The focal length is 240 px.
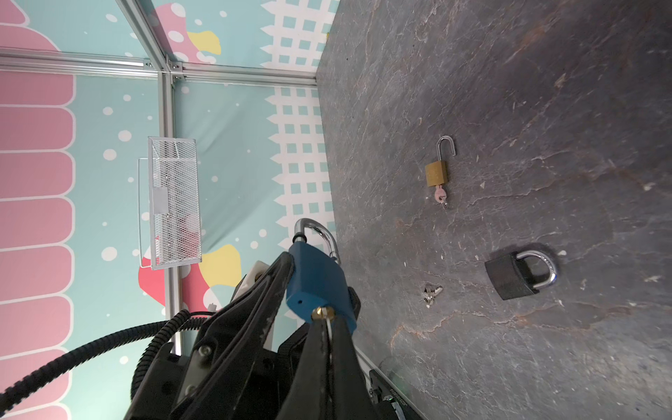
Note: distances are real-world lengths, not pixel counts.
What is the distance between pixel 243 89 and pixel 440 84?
63.5 centimetres

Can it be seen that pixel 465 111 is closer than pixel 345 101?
Yes

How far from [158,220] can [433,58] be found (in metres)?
0.529

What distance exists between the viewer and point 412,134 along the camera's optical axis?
12.31 inches

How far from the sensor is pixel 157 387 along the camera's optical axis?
0.367 feet

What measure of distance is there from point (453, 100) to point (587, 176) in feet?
0.428

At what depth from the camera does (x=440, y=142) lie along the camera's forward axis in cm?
26.1

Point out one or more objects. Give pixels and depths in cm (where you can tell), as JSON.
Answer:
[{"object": "key", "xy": [330, 322]}, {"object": "brass padlock", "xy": [436, 174], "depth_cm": 26.5}, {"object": "black padlock", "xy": [516, 272], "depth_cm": 18.7}]

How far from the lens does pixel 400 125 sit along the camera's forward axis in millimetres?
336

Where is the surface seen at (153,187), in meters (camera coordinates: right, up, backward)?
(-0.352, 0.026, -0.468)

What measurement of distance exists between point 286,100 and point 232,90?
160 mm

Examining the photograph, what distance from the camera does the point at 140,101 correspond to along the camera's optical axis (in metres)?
0.634

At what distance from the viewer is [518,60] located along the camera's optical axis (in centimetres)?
18.5

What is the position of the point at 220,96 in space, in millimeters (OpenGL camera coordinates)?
(-326, 289, -697)

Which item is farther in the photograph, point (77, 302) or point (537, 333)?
point (77, 302)

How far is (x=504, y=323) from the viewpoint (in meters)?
0.214

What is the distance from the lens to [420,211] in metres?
0.310
